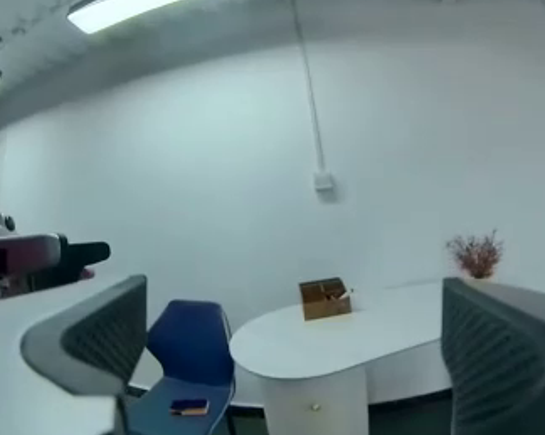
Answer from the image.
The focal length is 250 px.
- Estimate depth: the surface at (86, 99).
- 1.57 meters
- How far apart are the surface at (471, 79) and the blue chair at (179, 360) in real space, point to point?
- 2.15 meters
- What is the distance between the surface at (162, 146) and the surface at (69, 34), measured point to point?
- 1.28 meters
- What is the distance between the camera and the surface at (69, 34)?
- 1.32 meters
- In this picture, how far from the camera is the surface at (352, 193)?
- 1.24 meters
- What's the straight distance from the surface at (86, 99) over to the surface at (382, 146)?
- 2.11 meters
- Is it the case that the surface at (162, 146) is closer to the camera than the surface at (209, 348)? Reply YES or NO.
- NO
- Distance from the surface at (209, 348) to the surface at (352, 193)?
- 0.99 meters
